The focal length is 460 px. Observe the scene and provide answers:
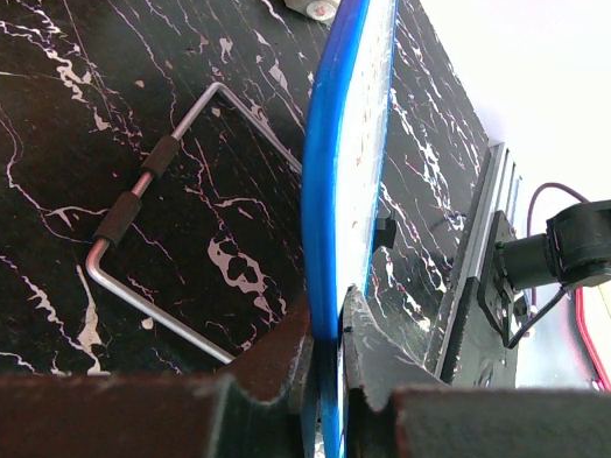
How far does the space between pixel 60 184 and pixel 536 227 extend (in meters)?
0.805

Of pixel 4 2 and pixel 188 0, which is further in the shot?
pixel 188 0

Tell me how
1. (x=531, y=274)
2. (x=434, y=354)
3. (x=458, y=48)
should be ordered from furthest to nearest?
(x=458, y=48) > (x=531, y=274) > (x=434, y=354)

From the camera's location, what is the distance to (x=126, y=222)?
209mm

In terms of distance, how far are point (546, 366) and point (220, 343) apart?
21.54 inches

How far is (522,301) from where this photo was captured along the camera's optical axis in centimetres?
57.4

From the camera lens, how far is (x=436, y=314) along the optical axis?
1.364ft

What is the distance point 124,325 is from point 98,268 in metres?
0.027

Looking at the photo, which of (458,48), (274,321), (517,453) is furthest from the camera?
(458,48)

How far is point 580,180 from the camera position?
0.783m

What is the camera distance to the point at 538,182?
0.818 meters

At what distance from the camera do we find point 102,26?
0.238m

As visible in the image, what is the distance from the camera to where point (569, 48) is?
0.672 metres

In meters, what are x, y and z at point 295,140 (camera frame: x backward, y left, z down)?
(-0.331, 0.007, -0.064)

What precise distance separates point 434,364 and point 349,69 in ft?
1.138

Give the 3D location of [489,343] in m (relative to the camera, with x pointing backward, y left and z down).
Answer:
(-0.474, -0.198, 0.123)

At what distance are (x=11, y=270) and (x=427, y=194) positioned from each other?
15.37 inches

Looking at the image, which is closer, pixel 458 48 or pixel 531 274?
pixel 531 274

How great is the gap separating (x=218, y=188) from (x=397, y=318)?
18.6cm

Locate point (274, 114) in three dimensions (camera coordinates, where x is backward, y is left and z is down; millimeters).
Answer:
(-321, 21, -79)

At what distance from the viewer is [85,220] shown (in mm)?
200

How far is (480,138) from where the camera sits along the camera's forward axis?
0.691m
